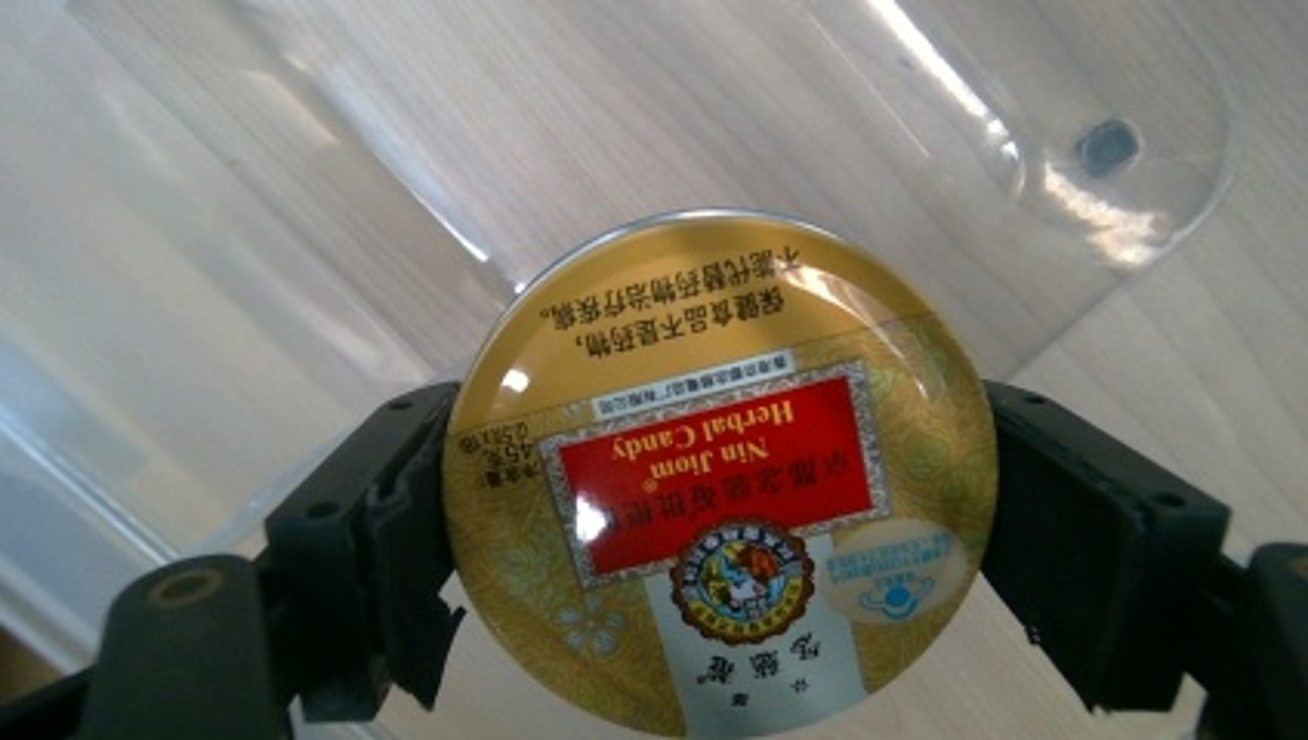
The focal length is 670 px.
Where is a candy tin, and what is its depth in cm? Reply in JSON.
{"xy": [720, 451], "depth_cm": 7.6}
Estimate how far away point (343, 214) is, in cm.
16.0
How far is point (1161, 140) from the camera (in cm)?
14.8
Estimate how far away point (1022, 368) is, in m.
0.16
